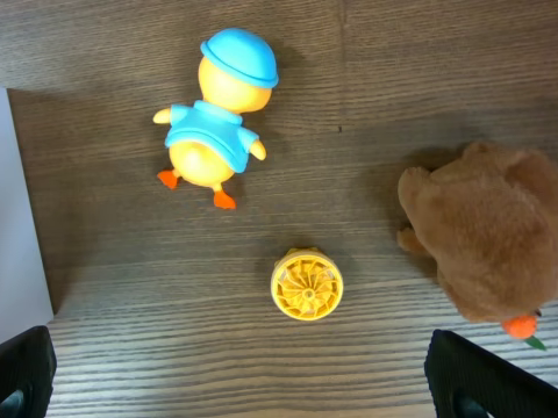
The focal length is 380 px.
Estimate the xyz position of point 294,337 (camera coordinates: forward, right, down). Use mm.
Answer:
(304, 12, 103)

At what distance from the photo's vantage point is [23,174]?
10.98 inches

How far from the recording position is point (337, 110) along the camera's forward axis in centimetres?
28.0

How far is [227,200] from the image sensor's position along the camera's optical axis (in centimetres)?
27.5

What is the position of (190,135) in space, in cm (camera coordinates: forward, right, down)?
(23.3, -5.6, -4.6)

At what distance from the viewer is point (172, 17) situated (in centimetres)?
26.8

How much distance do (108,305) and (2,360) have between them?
0.814 feet

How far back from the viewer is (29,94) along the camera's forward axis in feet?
0.893

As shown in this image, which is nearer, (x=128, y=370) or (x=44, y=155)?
(x=44, y=155)

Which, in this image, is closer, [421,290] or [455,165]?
[455,165]

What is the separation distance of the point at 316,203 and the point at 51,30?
239mm

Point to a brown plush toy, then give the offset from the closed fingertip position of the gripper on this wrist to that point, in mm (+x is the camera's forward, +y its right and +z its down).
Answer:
(496, 232), offset (116, 124, -22)

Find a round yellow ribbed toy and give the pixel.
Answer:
(307, 285)

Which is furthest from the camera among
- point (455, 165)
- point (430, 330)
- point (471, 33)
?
point (430, 330)

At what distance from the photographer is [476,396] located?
0.263 ft

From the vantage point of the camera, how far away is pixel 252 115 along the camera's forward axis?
0.279m

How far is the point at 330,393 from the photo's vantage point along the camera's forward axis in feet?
1.021

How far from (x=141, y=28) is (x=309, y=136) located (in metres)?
0.148

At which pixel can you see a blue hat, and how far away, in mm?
(241, 56), 228 mm

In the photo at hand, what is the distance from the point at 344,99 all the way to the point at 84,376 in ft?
1.017
